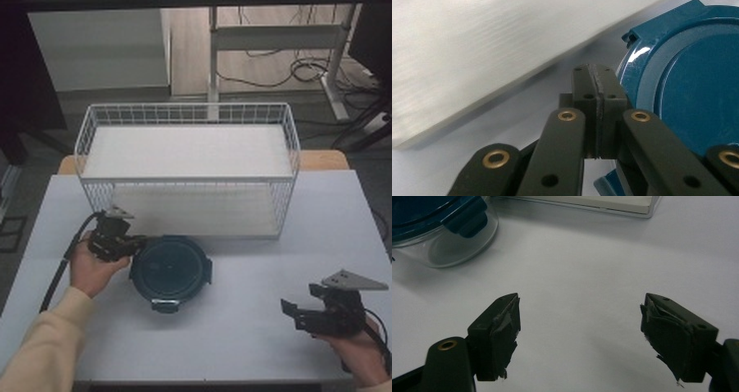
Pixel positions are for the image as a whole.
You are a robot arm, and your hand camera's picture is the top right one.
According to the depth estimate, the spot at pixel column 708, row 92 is 0.109 metres from the camera.
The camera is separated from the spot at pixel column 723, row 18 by 0.123 metres.
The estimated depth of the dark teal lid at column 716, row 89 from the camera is 0.109 metres.
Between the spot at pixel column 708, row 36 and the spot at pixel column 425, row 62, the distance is 0.182 metres.
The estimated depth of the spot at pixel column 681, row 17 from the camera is 0.125 metres.
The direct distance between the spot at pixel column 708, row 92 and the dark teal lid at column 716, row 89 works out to 0.005 metres.
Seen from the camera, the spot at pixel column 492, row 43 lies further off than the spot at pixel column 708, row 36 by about 0.043 metres.
